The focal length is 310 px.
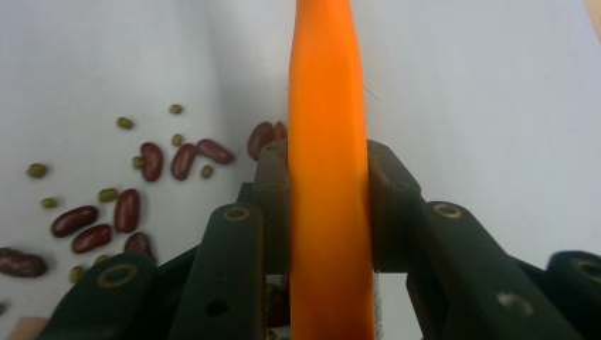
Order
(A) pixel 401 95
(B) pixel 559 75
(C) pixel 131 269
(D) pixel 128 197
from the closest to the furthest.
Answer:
(C) pixel 131 269
(D) pixel 128 197
(A) pixel 401 95
(B) pixel 559 75

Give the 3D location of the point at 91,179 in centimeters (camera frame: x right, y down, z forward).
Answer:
(-7.8, 0.4, 11.5)

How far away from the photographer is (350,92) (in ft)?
0.251

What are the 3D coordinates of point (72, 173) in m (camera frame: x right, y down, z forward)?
(-0.084, 0.001, 0.113)

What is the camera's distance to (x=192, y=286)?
1.99 inches

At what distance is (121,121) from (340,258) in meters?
0.102

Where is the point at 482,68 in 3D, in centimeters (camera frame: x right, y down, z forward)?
(11.7, -6.5, 19.5)

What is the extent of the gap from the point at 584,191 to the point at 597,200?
1.3 centimetres

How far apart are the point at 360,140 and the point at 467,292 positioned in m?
0.041

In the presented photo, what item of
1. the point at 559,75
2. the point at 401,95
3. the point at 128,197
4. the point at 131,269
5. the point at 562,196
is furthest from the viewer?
the point at 559,75

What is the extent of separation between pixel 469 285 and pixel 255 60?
0.128 m

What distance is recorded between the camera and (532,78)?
21.0 centimetres

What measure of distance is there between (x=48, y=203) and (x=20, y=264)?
0.021m

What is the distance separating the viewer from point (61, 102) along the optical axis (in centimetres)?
11.6

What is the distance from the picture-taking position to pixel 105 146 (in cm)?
11.8

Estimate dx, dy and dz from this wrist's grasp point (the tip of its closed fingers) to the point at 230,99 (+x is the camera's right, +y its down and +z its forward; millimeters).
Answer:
(-40, -38, 25)

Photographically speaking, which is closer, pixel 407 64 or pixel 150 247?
pixel 150 247

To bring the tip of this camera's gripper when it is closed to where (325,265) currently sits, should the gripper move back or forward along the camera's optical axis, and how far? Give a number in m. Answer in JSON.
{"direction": "back", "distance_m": 0.037}

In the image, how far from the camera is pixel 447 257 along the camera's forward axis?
57 millimetres

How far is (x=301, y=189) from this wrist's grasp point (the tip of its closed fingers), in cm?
3.7

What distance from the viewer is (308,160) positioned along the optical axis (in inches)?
2.93

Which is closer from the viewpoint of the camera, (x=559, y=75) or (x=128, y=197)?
(x=128, y=197)

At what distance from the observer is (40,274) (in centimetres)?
10.3

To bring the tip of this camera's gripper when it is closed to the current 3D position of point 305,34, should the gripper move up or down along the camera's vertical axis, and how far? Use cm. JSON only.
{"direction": "up", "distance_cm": 4.1}

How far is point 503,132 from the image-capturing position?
0.191 meters

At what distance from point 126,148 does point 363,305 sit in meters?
0.104

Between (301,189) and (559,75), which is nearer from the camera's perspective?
(301,189)
